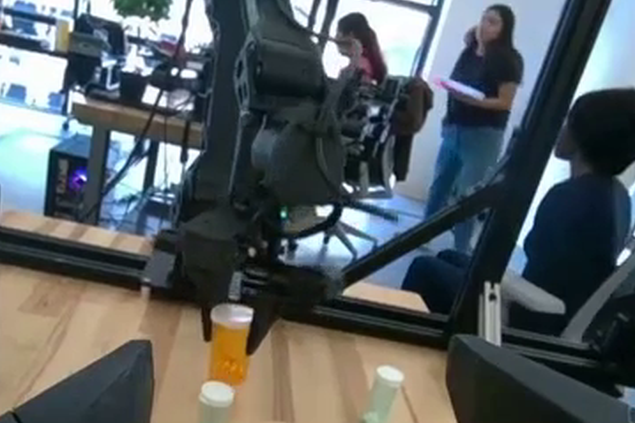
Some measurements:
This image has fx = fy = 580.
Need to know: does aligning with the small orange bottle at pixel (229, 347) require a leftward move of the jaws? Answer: Yes
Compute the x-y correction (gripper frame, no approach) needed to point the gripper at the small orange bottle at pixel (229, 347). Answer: 2.9 cm left and 19.7 cm down
